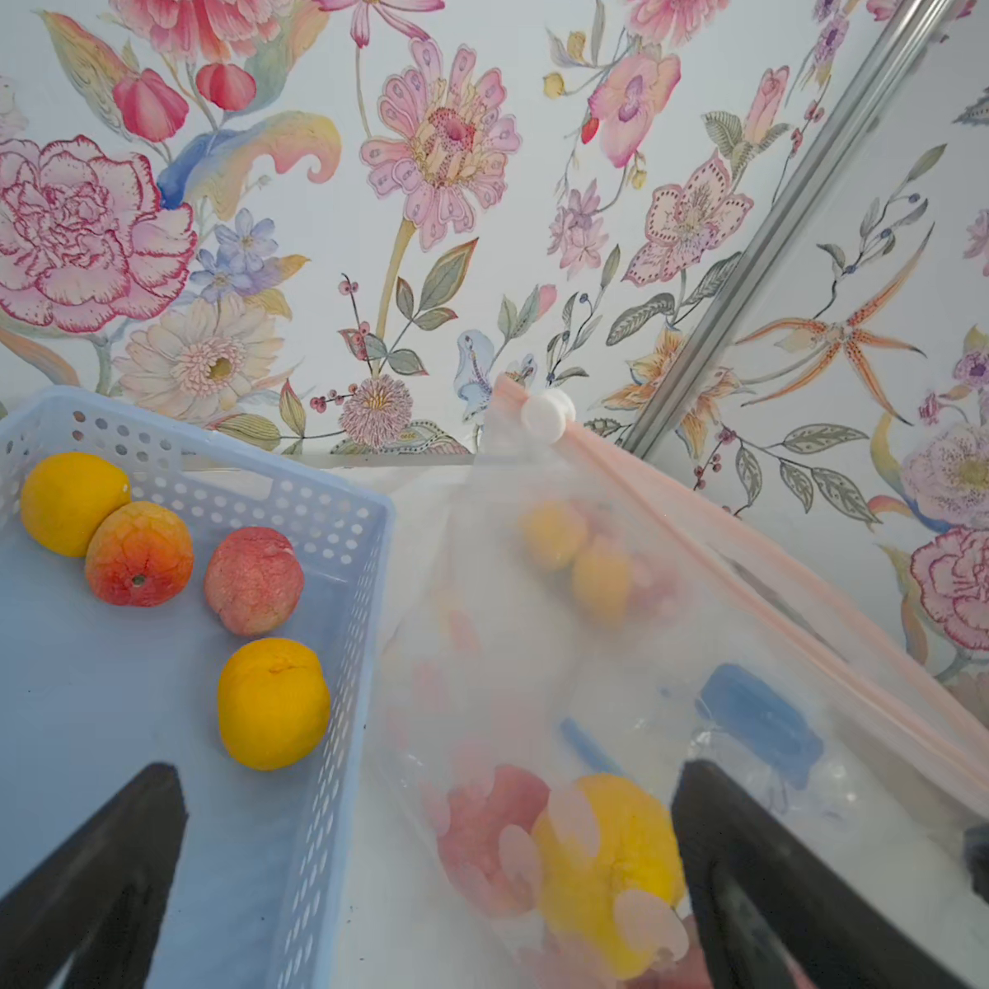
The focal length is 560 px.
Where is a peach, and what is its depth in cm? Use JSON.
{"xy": [254, 582], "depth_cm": 35.9}
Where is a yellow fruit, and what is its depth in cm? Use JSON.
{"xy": [72, 489], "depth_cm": 35.0}
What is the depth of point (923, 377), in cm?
61.2
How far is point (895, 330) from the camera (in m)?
0.63
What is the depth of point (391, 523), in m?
0.40
